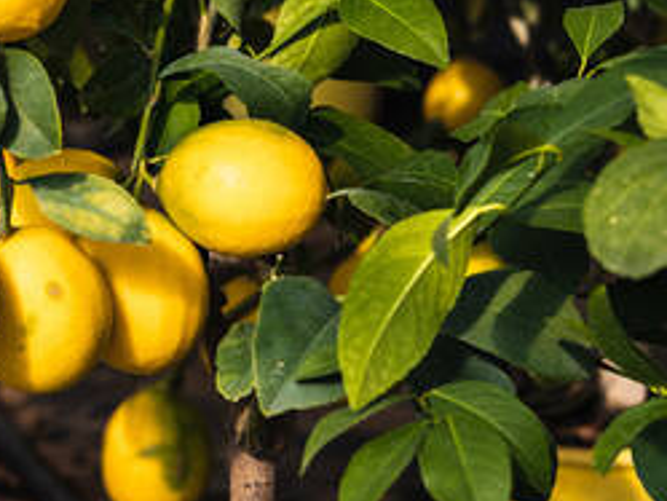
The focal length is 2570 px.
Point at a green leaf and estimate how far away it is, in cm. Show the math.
Pixel: (397, 304)
Edges: (352, 405), (440, 212)
Apparent size = √((440 - 352)² + (405 - 212)²) = 212 px
True size ≈ 7.8 cm
Depth = focal length · true size / apparent size = 2570 · 7.8 / 212 = 94.6 cm
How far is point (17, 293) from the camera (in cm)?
105.3
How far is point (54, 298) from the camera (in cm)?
105.2
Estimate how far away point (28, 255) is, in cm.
106.0
